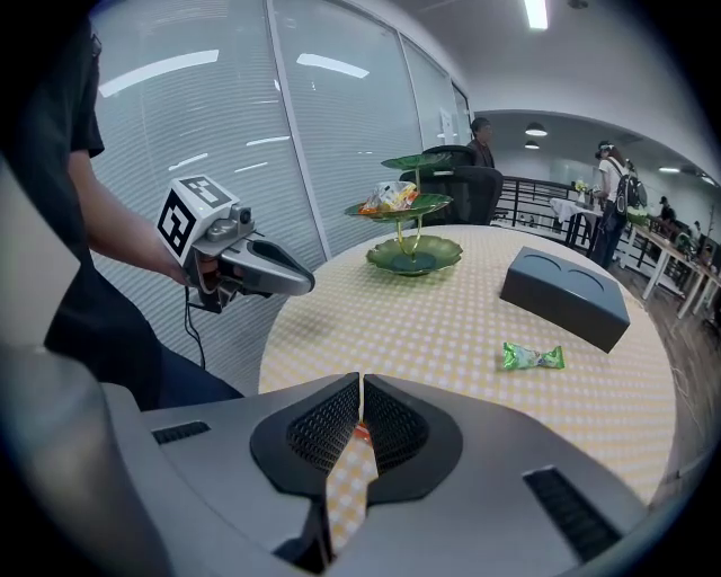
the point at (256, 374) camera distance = 73.5 cm
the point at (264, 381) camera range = 23.8 cm
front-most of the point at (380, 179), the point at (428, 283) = the point at (428, 283)
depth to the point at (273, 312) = 73.1 cm
